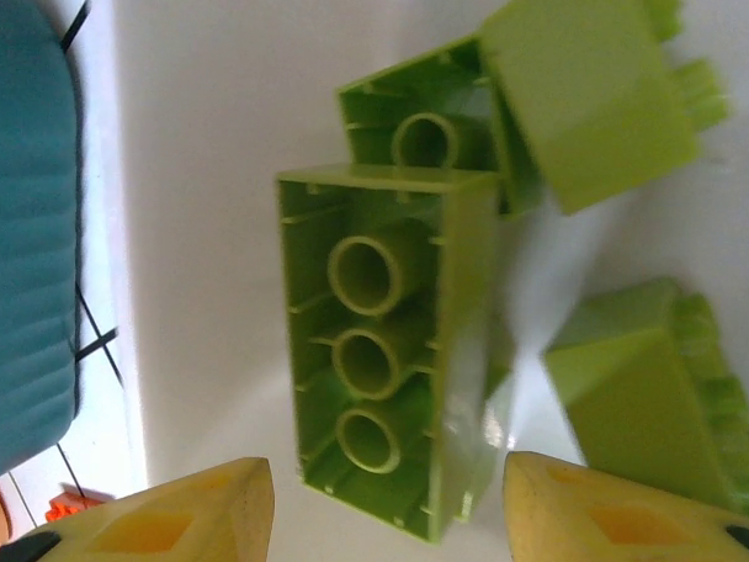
Tell me the sideways distance I'd have to cover to line up with the lime green studded brick at (653, 399).
(A) left: 4.2 cm (B) right: 4.2 cm

B

How much space is there between your fingertips and the white container at (216, 89)?
(A) 19.5 cm (B) 12.2 cm

B

